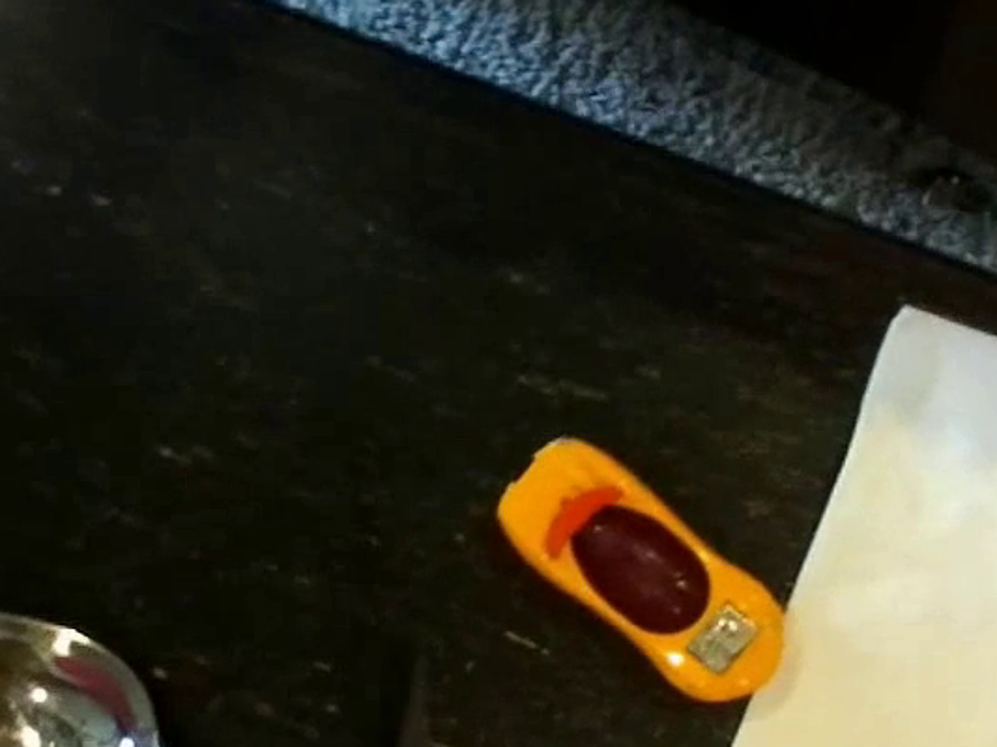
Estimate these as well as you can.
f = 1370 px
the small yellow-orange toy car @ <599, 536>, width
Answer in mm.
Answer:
28 millimeters
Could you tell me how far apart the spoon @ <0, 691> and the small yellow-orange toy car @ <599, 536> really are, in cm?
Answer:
14.3 centimeters
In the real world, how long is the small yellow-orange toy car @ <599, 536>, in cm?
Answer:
7.2 centimeters
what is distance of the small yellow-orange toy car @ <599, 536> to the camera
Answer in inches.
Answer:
12.0 inches
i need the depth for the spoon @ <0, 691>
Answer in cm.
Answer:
31.8 centimeters
